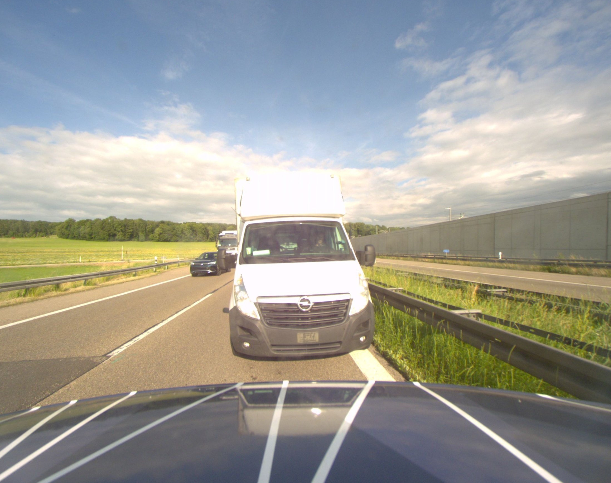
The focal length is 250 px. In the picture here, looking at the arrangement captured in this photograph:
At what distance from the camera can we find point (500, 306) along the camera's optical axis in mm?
5004

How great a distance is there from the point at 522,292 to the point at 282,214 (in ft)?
36.1

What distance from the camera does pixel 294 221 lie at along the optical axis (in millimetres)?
4259

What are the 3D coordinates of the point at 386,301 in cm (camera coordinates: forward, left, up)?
(472, -145, -110)

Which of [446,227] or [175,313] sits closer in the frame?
[175,313]

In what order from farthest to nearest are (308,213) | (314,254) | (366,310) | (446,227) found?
(446,227)
(314,254)
(308,213)
(366,310)

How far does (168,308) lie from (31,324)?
10.5 ft

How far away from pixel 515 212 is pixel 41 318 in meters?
37.2

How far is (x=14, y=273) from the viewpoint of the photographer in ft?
111

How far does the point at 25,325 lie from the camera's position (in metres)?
5.91

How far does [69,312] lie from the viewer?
7.17 meters

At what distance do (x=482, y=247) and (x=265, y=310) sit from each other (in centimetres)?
3732

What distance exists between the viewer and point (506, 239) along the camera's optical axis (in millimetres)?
29768

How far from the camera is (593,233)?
22.1 metres

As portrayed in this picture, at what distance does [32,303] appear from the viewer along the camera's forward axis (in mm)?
8378

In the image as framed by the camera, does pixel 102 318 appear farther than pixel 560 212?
No

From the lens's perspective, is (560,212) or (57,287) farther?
(560,212)

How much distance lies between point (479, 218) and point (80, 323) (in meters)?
39.2

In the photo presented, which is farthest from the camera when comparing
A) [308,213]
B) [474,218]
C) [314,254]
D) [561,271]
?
[474,218]

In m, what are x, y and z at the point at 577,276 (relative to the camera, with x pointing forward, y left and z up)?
(16.71, -16.35, -2.17)

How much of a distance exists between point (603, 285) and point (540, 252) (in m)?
16.3

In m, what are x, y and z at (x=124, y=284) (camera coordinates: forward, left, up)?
(13.73, 10.48, -2.48)

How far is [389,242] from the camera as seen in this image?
6021 cm
